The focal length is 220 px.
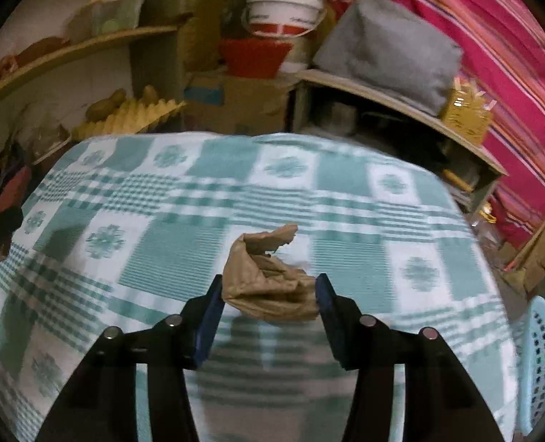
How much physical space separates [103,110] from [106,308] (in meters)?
0.64

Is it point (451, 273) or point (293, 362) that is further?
point (451, 273)

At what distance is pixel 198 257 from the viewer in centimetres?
17.6

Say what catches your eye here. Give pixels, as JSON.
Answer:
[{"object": "sponge", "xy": [13, 191]}, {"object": "light blue perforated basket", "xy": [537, 362]}, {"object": "crumpled brown paper", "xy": [265, 276]}]

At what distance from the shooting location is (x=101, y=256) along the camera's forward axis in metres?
0.16

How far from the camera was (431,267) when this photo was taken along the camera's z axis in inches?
7.47

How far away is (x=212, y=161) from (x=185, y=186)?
5.5 cm

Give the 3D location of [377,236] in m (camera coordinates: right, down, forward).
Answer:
(0.110, 0.016, 0.214)

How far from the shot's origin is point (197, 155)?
27.5cm

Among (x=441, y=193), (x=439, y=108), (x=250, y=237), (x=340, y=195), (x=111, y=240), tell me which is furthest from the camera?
(x=439, y=108)

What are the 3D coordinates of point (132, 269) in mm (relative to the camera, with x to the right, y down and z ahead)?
(-119, 41, 158)

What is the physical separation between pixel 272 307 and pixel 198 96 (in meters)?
0.67

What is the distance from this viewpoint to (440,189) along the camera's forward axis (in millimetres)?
298

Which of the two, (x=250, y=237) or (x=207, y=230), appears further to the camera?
(x=207, y=230)

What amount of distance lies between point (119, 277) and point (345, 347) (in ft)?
0.58

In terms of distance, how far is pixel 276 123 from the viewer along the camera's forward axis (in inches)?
21.05

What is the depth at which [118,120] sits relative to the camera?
472 millimetres

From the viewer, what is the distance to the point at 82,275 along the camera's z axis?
0.14m
